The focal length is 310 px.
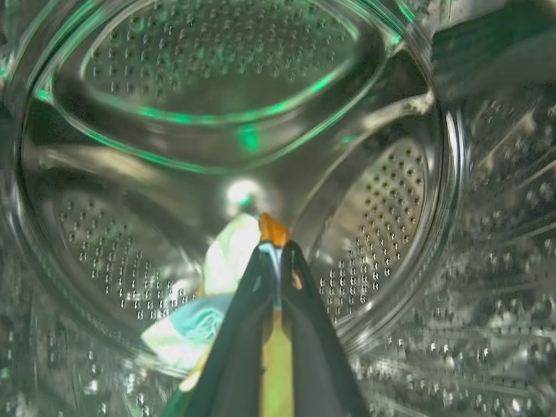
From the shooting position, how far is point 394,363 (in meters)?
0.354

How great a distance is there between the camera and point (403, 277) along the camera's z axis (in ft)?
1.188

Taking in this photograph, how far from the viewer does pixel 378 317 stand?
37.7cm

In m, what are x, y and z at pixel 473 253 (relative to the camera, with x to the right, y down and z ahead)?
(0.206, 0.047, 0.310)

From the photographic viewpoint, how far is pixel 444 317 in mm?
325

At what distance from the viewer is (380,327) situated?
1.230 feet

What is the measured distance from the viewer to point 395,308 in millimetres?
368

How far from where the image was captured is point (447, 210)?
0.330m

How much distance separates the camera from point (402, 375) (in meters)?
0.337

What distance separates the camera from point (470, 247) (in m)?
0.314
